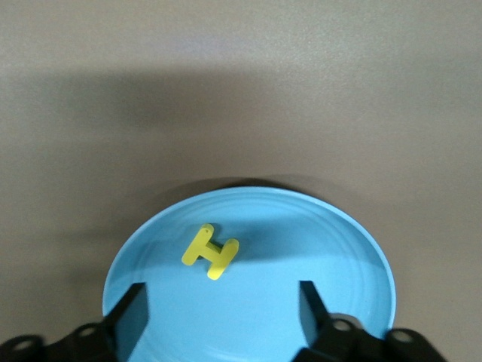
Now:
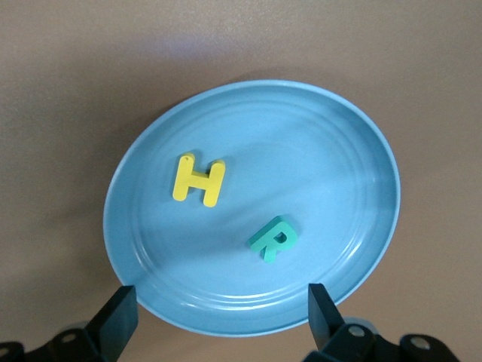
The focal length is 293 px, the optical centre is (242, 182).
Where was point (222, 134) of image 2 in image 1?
[245, 219]
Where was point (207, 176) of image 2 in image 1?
[219, 251]
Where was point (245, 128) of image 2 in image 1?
[268, 220]
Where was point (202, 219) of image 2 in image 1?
[200, 285]
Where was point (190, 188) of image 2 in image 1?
[199, 256]
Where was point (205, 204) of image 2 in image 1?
[208, 275]
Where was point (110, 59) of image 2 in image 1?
[171, 127]
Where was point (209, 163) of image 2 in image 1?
[225, 239]
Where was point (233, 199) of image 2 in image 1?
[235, 276]
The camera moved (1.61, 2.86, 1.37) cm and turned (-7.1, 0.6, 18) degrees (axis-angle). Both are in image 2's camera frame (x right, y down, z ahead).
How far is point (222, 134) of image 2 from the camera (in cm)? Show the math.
Match in image 1: (245, 219)
Lens distortion: small
Corrected for the turn = (245, 219) rotated by (7.1, -0.6, -18) degrees = (248, 181)
Disparity in y = 181 − 134 = 47 px
Pixels from centre = 181 − 182 = -1 px
Depth = (focal length × move down − pixels from centre × move ahead) / disparity = (293 × 2.86 − (-1) × 1.37) / 47 = (837.98 − (-1.37)) / 47 = 839.35 / 47 = 17.9 cm
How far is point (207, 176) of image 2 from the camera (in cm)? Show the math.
Match in image 1: (219, 251)
Lens distortion: small
Corrected for the turn = (219, 251) rotated by (7.1, -0.6, -18) degrees = (233, 218)
Disparity in y = 218 − 176 = 42 px
Pixels from centre = 218 − 182 = 36 px
Depth = (focal length × move down − pixels from centre × move ahead) / disparity = (293 × 2.86 − 36 × 1.37) / 42 = (837.98 − 49.32) / 42 = 788.66 / 42 = 18.8 cm
